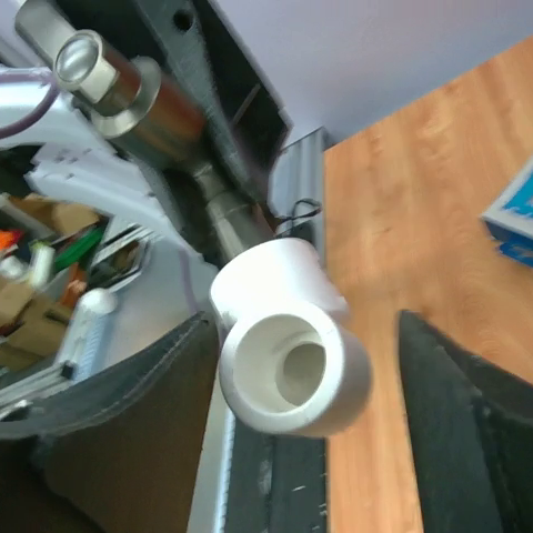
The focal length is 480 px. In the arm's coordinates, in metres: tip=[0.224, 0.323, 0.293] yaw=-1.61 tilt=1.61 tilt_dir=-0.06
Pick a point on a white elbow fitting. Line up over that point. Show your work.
White elbow fitting: pixel (294, 369)
Where the gripper would land: (521, 524)
Gap right in the picture ≈ 0.000 m
Gap up in the picture ≈ -0.014 m, after correcting for the viewing angle (in raw pixels, the point is above the landing spot)
Picture right, in the arm's axes = (cos(yaw), sin(yaw)) = (cos(-1.61), sin(-1.61)) = (-0.039, -0.999)
Picture up, in the arm's axes = (-sin(yaw), cos(yaw)) = (0.999, -0.039)
Move = gap right × picture right + gap up × picture up = 0.000 × (-0.039, -0.999) + (-0.014) × (0.999, -0.039) = (-0.014, 0.001) m
New position = tip + move = (0.224, 0.323) + (-0.014, 0.001) = (0.210, 0.324) m
Length of the move = √((-0.014)² + 0.001²) = 0.014 m
Lined up to begin with (within 0.02 m)? 0.014 < 0.02, so yes
